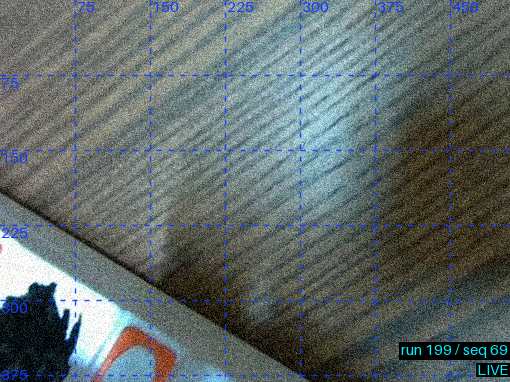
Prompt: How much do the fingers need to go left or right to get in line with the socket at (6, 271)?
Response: left: 82 mm

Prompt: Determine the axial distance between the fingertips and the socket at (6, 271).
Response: approximately 29 mm

